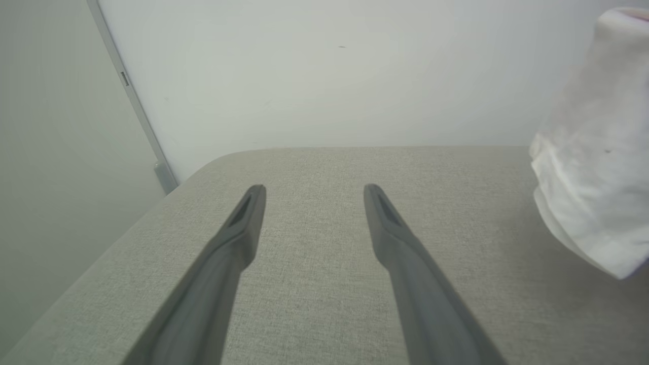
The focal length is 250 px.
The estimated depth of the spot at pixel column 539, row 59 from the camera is 49.2cm.
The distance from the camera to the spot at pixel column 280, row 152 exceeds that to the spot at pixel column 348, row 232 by 22.8cm.
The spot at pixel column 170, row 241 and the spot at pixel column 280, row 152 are 25.6cm apart.
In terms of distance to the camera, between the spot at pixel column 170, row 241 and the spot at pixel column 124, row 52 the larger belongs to the spot at pixel column 124, row 52.
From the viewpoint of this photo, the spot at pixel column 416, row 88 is 57.0cm away.
